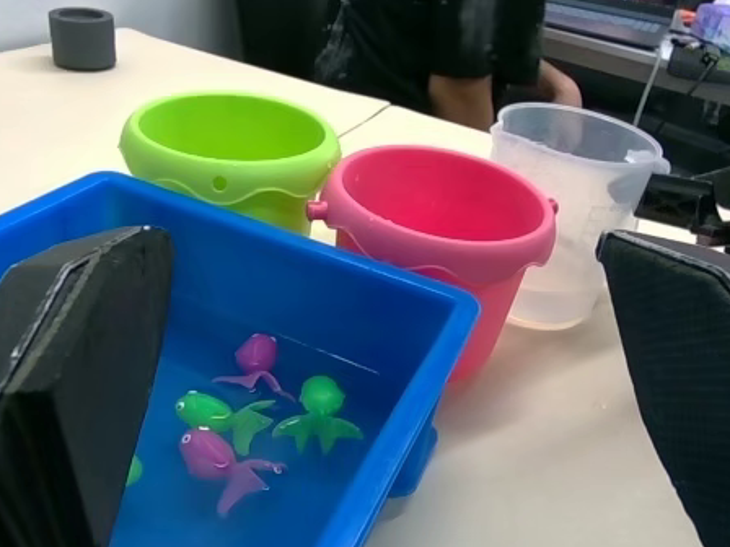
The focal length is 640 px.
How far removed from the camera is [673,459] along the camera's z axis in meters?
0.079

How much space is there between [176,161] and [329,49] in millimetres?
713

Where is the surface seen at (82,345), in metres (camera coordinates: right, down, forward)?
(-0.028, 0.007, 0.063)

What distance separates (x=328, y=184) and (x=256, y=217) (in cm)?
4.2

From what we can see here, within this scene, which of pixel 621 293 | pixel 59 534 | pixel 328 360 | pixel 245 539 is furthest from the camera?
pixel 328 360

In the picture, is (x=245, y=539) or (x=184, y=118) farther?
(x=184, y=118)

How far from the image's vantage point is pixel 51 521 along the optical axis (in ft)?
0.208

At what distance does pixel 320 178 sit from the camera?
0.351 metres

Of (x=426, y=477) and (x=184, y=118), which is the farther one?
(x=184, y=118)

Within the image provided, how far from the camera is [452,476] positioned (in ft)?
0.920

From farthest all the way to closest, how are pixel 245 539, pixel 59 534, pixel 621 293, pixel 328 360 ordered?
1. pixel 328 360
2. pixel 245 539
3. pixel 621 293
4. pixel 59 534

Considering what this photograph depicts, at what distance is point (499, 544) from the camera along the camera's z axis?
0.258 metres

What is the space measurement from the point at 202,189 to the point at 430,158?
13.6cm

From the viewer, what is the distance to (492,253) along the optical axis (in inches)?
11.76

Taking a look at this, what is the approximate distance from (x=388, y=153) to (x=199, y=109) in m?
0.123

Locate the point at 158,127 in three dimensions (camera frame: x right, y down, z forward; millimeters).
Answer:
(-121, -85, 370)

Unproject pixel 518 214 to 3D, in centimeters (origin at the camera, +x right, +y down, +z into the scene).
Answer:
(8.7, -3.4, 36.6)

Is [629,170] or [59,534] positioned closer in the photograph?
[59,534]

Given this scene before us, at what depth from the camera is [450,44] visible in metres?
0.901

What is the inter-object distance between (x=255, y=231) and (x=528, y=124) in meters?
0.216

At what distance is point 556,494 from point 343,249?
14.6 centimetres

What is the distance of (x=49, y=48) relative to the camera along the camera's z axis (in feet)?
2.520

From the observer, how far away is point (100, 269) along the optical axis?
71mm
